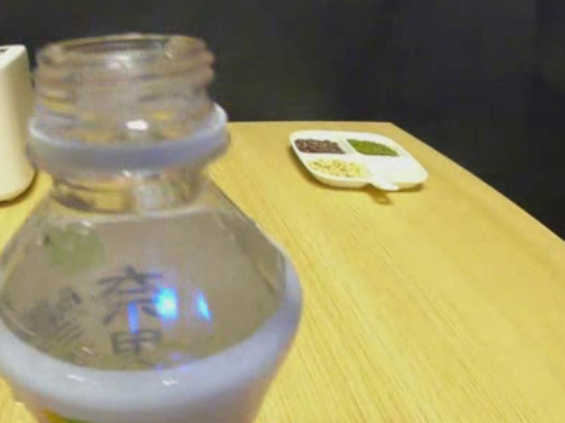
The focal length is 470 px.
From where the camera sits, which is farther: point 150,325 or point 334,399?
point 334,399

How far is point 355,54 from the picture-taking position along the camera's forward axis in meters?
0.721

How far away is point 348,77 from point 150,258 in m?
0.728

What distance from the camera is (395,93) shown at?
77.2cm

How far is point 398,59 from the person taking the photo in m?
0.742

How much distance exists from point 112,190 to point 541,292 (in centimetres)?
39.0

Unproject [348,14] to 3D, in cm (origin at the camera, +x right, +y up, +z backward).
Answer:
(12.5, 35.5, -68.5)

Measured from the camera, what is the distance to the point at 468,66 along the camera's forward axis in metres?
0.778

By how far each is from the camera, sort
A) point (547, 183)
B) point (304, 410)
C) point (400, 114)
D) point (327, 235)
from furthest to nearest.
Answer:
point (547, 183), point (400, 114), point (327, 235), point (304, 410)

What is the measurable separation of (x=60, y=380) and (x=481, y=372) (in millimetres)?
270

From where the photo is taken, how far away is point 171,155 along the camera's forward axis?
0.066m

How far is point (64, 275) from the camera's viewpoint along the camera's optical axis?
6.7cm

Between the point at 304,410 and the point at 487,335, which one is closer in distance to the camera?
the point at 304,410

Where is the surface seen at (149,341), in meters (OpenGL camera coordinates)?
(-0.020, -0.023, -0.066)

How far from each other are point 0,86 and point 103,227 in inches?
15.15

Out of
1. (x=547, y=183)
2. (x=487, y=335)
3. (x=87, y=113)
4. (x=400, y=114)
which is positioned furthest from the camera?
(x=547, y=183)

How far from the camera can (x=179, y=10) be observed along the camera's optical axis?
612 millimetres

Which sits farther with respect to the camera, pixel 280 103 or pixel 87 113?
pixel 280 103

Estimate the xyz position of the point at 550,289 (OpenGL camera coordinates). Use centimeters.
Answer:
(24.2, -6.9, -35.9)

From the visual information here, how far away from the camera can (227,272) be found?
7.5 centimetres

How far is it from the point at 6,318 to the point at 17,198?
0.399 metres

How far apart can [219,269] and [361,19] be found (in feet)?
2.407

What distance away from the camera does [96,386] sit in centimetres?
6.3
